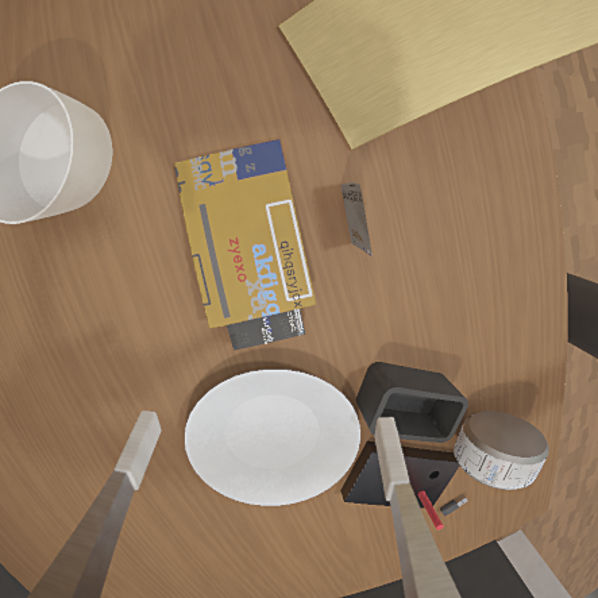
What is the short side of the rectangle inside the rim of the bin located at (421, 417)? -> 3.5 centimeters
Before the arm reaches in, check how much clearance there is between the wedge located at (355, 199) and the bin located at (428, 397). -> 9.8 centimeters
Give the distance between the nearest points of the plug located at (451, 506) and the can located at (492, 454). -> 7.7 centimeters
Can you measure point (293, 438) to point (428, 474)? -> 13.6 centimeters
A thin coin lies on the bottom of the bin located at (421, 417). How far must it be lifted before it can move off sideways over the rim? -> 3.8 centimeters
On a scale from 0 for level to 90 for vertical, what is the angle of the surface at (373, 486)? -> 0 deg
